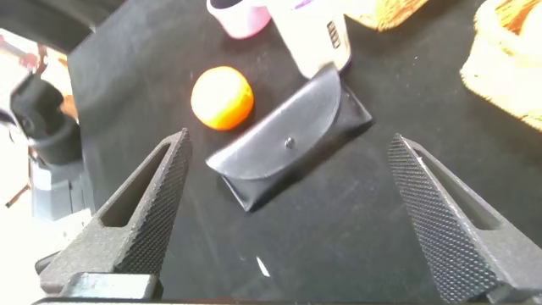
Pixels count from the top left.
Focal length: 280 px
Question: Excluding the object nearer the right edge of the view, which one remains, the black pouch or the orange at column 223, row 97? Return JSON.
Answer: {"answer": "the orange"}

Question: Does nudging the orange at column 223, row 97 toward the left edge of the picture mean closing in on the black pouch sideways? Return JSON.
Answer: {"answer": "no"}

